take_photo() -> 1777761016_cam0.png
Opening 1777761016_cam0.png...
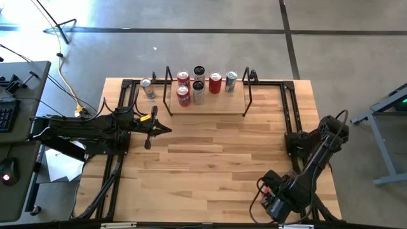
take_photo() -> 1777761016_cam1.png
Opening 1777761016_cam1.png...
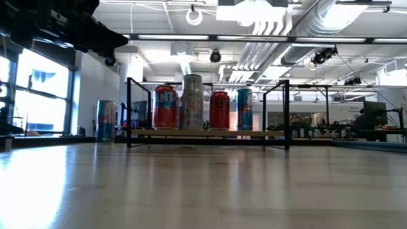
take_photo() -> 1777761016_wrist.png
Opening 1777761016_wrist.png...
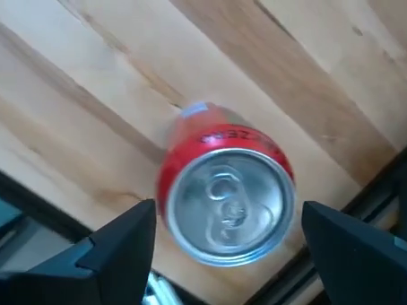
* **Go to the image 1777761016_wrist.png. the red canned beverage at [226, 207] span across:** 6.0 cm
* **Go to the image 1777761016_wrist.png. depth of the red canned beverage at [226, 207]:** 12.1 cm
